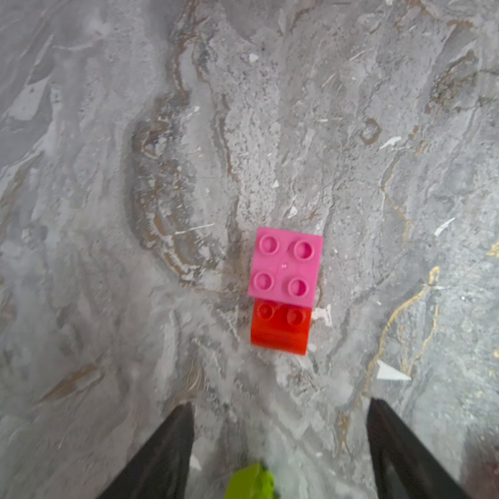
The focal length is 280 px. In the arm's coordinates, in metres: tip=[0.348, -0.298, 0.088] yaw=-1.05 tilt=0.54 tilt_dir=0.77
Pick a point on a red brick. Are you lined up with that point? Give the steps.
Red brick: at (281, 331)
Where the gripper would land: (298, 354)
Error right in the image ~ -0.007 m
Error up in the image ~ 0.017 m
Image right, in the arm's axes = (cos(yaw), sin(yaw)) = (cos(-1.05), sin(-1.05)) = (0.498, -0.867)
Image up, in the arm's axes = (-sin(yaw), cos(yaw)) = (0.867, 0.498)
Move = error right * image right + error up * image up = -0.007 * (0.498, -0.867) + 0.017 * (0.867, 0.498) = (0.011, 0.015) m
Target = tip + move = (0.348, -0.298) + (0.011, 0.015) = (0.359, -0.283) m
Length of the move = sqrt(0.011**2 + 0.015**2) = 0.019 m
Lined up (within 0.02 m)? 0.019 < 0.02, so yes
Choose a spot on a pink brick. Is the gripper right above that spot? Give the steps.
Pink brick: at (285, 263)
Where the gripper would land: (298, 354)
Error right in the image ~ -0.002 m
Error up in the image ~ 0.049 m
Image right, in the arm's axes = (cos(yaw), sin(yaw)) = (cos(-1.05), sin(-1.05)) = (0.498, -0.867)
Image up, in the arm's axes = (-sin(yaw), cos(yaw)) = (0.867, 0.498)
Move = error right * image right + error up * image up = -0.002 * (0.498, -0.867) + 0.049 * (0.867, 0.498) = (0.041, 0.026) m
Target = tip + move = (0.348, -0.298) + (0.041, 0.026) = (0.389, -0.272) m
Length of the move = sqrt(0.041**2 + 0.026**2) = 0.049 m
Lined up (within 0.02 m)? 0.049 >= 0.02, so no
